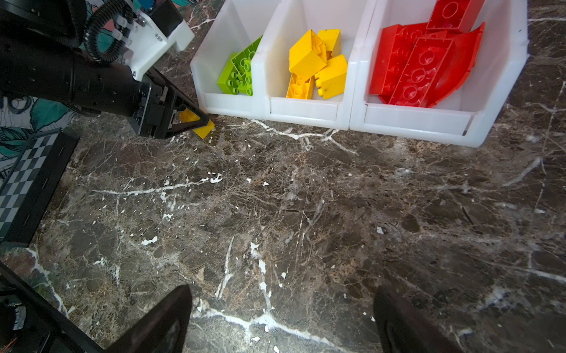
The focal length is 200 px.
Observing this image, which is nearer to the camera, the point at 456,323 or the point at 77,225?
the point at 456,323

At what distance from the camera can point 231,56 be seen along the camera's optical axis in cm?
34.8

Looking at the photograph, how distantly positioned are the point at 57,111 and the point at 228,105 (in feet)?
1.99

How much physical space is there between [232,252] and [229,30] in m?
0.34

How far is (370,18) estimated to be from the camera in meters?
0.21

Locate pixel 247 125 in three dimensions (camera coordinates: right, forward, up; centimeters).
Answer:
(-5.5, 32.3, 8.8)

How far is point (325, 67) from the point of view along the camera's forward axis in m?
0.26

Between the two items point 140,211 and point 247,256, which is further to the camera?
point 140,211

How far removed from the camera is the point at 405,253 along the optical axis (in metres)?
0.20

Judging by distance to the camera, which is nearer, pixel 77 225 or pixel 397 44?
pixel 397 44

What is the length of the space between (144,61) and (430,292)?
36.3 centimetres

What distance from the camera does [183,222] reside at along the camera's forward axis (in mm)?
296

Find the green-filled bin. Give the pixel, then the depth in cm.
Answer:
(226, 103), 29.9 cm

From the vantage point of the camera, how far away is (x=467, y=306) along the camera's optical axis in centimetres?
16.8

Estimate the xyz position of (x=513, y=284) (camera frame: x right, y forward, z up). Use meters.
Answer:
(0.194, 0.164, -0.079)

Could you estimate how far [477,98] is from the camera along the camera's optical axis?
187 mm

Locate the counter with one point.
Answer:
(306, 214)

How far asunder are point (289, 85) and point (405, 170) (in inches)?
7.44

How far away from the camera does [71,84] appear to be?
0.646 ft
